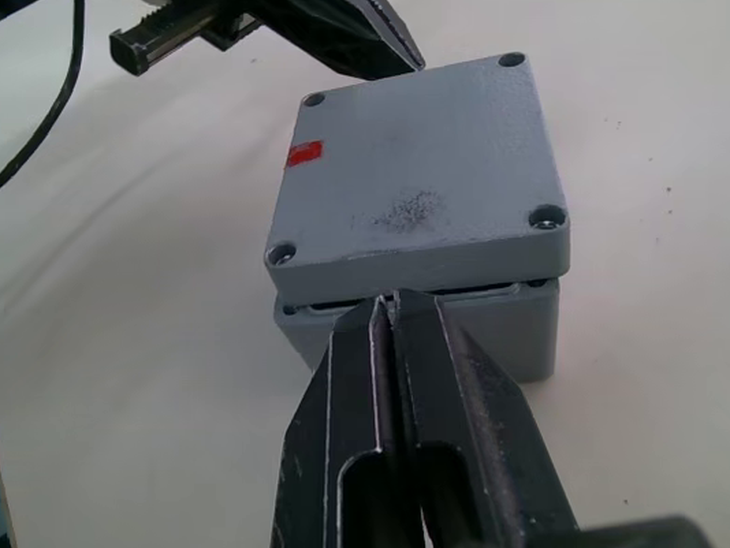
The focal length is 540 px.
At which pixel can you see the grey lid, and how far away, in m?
(417,198), 0.124 m

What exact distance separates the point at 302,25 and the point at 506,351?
0.12m

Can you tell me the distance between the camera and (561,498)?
60mm

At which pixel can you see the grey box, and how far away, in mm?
(513, 325), 124 mm

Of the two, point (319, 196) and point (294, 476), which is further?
point (319, 196)

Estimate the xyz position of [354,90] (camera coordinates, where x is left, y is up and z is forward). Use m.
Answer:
(0.003, 0.053, 0.157)

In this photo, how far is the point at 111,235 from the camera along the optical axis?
22.9 cm

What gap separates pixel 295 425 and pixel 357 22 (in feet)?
0.46

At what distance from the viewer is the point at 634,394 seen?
0.14 metres

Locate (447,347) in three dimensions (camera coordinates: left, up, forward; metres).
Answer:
(-0.012, -0.011, 0.078)

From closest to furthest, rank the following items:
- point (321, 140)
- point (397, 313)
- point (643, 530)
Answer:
point (643, 530) < point (397, 313) < point (321, 140)

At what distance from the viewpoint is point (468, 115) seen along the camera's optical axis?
0.464 ft

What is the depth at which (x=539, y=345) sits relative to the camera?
12.9cm

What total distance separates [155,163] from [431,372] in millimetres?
224

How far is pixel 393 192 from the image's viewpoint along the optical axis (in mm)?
128

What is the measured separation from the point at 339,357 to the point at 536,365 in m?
0.07

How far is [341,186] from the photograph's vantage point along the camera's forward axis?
0.13 metres

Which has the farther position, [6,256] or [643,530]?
[6,256]

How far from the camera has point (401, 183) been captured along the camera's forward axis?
0.424 feet
